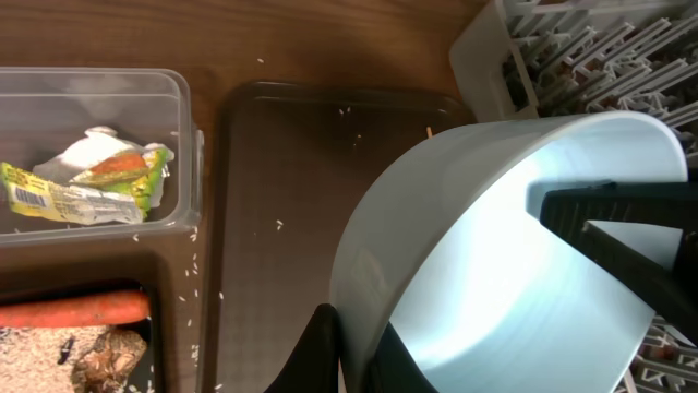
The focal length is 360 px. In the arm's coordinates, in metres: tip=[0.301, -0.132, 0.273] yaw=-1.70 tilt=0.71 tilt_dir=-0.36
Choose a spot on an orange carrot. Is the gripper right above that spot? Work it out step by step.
Orange carrot: at (117, 307)
Spot straight below the gripper: (348, 322)
Offset right in the image ≈ -0.155 m
Offset up in the image ≈ -0.014 m (as if seen from straight overhead; perspective puts the point's pixel above the landing spot)
Image right, in the arm's axes = (cos(yaw), sin(yaw)) = (cos(-1.70), sin(-1.70)) = (-0.129, -0.992)
Image up, in the arm's axes = (-sin(yaw), cos(yaw)) = (0.992, -0.129)
Move = offset right × image right + offset up × image up = -0.155 × (-0.129, -0.992) + (-0.014) × (0.992, -0.129) = (0.006, 0.156) m
New position = tip + move = (0.301, -0.132) + (0.006, 0.156) = (0.307, 0.024) m
Length of the move = √(0.006² + 0.156²) = 0.156 m
Lined up (within 0.02 m)? 0.156 ≥ 0.02, so no
